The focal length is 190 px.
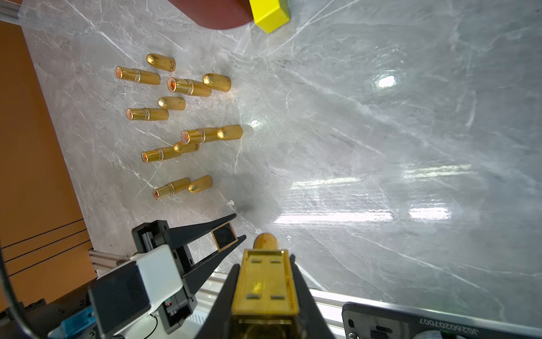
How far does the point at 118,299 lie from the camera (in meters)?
0.113

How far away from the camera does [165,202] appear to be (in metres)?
0.387

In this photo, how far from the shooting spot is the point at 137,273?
0.398ft

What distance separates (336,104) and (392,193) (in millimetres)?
104

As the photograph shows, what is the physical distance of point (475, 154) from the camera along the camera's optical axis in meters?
0.160

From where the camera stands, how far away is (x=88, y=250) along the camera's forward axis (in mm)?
654

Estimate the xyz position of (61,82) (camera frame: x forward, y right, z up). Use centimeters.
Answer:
(50.4, -54.4, 20.5)

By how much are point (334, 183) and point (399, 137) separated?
0.248 feet

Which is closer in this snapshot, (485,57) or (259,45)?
(485,57)

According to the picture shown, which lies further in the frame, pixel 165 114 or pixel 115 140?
pixel 115 140

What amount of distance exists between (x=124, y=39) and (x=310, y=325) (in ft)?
1.555

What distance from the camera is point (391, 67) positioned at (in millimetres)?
175

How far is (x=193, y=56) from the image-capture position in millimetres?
281

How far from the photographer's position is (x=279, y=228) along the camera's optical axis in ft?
0.878

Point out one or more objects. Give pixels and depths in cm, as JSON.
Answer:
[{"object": "square black gold-rimmed lipstick cap", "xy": [223, 236], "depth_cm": 22.2}, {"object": "grey marble tabletop", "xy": [382, 132], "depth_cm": 18.8}]

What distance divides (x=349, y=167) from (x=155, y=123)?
0.336 m

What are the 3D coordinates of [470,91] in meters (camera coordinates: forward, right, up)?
(0.154, 0.167, 0.056)

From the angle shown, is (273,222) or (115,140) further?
(115,140)
